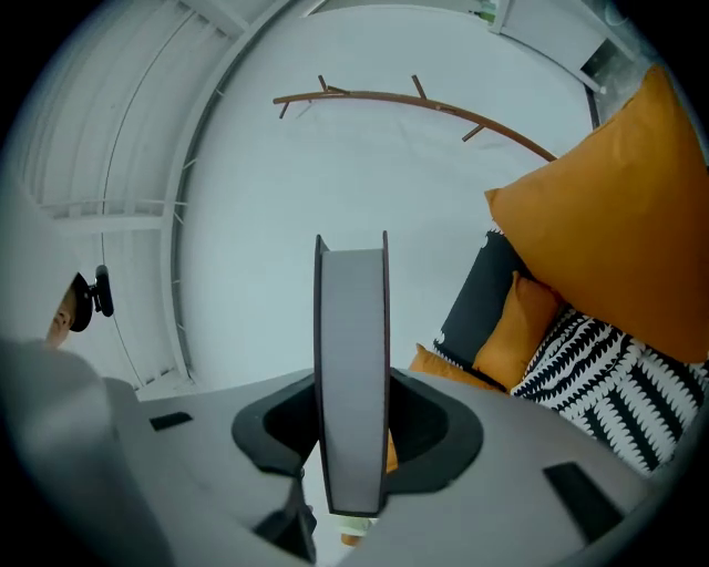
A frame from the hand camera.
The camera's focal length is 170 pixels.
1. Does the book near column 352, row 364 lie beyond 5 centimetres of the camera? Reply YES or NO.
YES
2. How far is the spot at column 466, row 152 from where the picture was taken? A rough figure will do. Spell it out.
Forty-eight centimetres
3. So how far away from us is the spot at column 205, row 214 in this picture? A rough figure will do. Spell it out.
Eighty-nine centimetres
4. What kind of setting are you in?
I'm in an indoor room with white walls and a pile of cushions off to the right.
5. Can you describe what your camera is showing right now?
My gripper is holding what looks like a thick book with its page edges facing the camera, with orange, dark and black-and-white patterned cushions to the right, a wooden rail with pegs on the white wall, and part of a person at the left edge.
